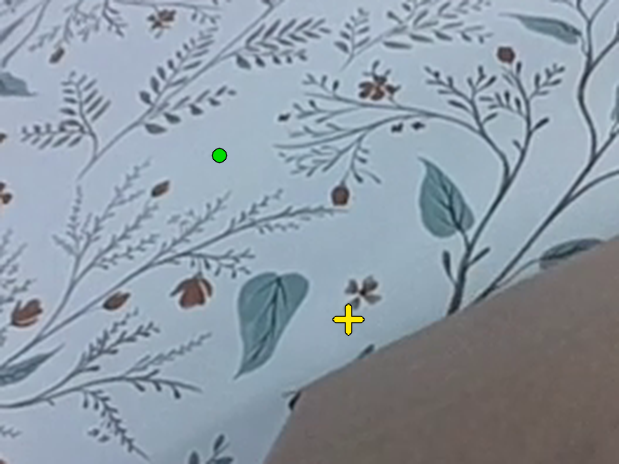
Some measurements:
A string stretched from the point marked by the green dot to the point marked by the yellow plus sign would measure 8 centimeters.
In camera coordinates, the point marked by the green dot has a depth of 27 centimeters.
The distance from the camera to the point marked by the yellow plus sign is 21 centimeters.
